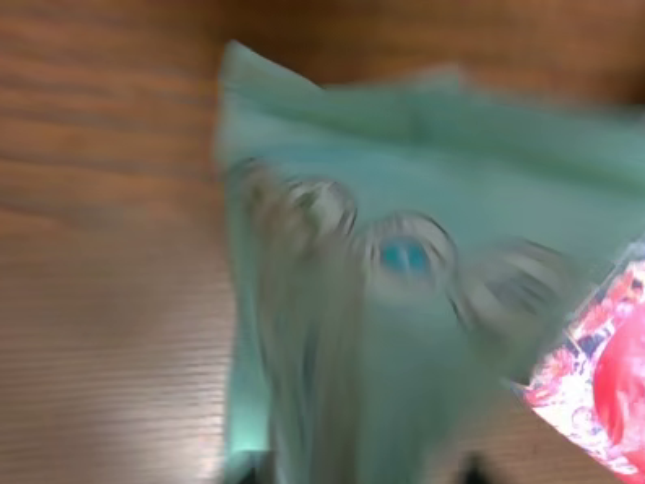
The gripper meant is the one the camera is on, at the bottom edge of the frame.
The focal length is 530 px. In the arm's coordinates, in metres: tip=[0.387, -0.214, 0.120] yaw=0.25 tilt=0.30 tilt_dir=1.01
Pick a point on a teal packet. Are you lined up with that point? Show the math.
Teal packet: at (439, 202)
Going straight down, the gripper lands at: (291, 310)
Error right in the image ≈ 0.053 m
Error up in the image ≈ 0.041 m
Image right, in the arm's axes = (cos(yaw), sin(yaw)) = (cos(0.25), sin(0.25)) = (0.969, 0.247)
Image up, in the arm's axes = (-sin(yaw), cos(yaw)) = (-0.247, 0.969)
Move = error right * image right + error up * image up = 0.053 * (0.969, 0.247) + 0.041 * (-0.247, 0.969) = (0.041, 0.053) m
New position = tip + move = (0.387, -0.214) + (0.041, 0.053) = (0.428, -0.161) m
Length of the move = sqrt(0.041^2 + 0.053^2) = 0.067 m
Lined up (within 0.02 m)? 0.067 >= 0.02, so no
